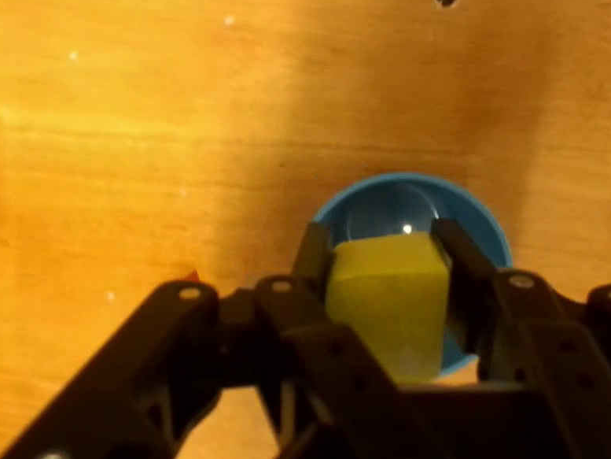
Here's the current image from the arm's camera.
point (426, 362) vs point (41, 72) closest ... Point (426, 362)
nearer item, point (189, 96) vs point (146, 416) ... Point (146, 416)
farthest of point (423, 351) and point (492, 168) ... Point (492, 168)
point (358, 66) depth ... 0.289 m
